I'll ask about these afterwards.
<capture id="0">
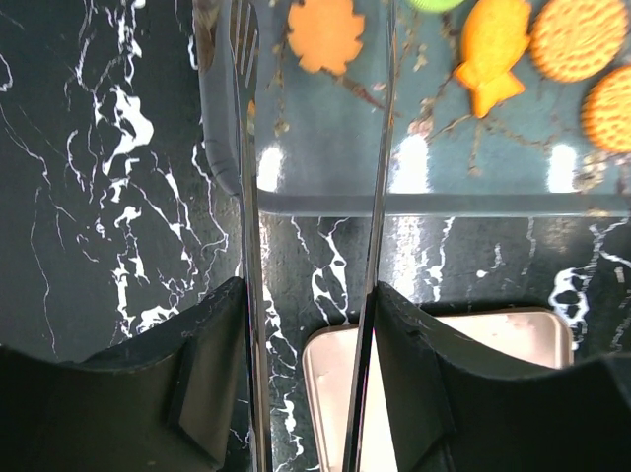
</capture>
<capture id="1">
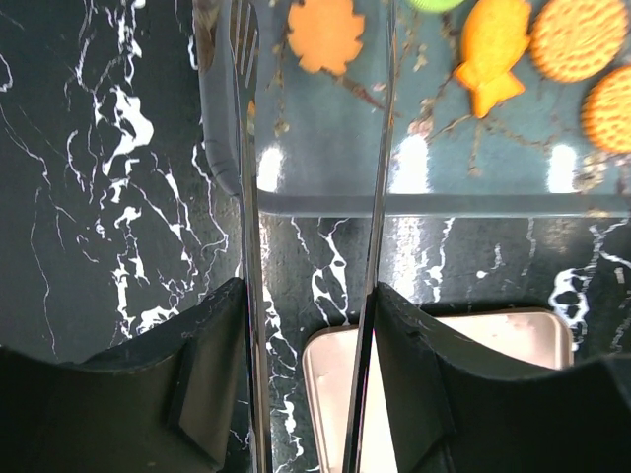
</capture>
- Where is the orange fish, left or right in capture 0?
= right
